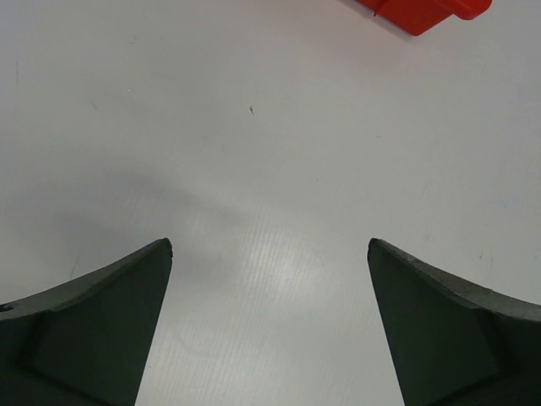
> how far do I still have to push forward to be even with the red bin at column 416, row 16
About 267 millimetres
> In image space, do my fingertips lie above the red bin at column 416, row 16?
No
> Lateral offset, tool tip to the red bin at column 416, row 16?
142 millimetres right
